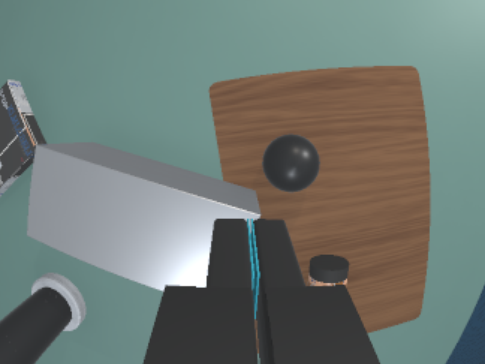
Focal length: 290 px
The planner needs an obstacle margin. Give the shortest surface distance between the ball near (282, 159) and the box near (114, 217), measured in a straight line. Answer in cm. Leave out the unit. 1.8
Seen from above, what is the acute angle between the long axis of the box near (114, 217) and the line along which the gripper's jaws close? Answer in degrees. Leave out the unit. 16
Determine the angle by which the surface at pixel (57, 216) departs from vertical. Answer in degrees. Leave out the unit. 90
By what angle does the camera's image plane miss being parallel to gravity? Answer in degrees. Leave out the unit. 82
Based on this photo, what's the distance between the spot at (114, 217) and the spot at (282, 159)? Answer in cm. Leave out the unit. 15.0
